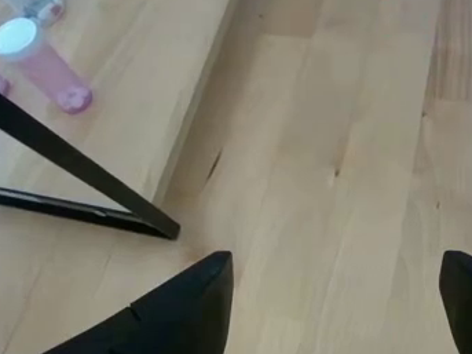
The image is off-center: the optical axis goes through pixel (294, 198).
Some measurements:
### Using the camera axes x right, y down, z forward, what are the x, y, z coordinates of the white-topped bottle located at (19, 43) in centimetres?
(-15.3, -8.6, 24.6)

